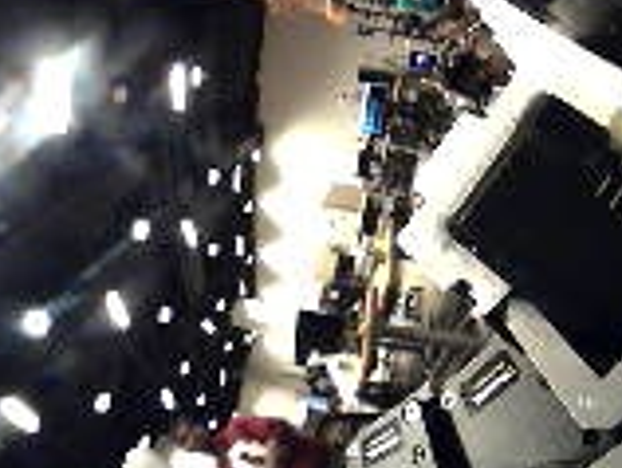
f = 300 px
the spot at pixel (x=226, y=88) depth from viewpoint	488 cm
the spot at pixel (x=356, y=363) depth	170 cm
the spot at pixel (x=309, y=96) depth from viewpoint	536 cm
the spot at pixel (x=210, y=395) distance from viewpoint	694 cm
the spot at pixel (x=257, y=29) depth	509 cm
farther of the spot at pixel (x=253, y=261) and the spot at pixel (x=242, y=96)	The spot at pixel (x=253, y=261)
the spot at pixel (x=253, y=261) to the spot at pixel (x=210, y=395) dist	353 cm
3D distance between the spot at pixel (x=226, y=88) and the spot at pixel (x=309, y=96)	160 cm
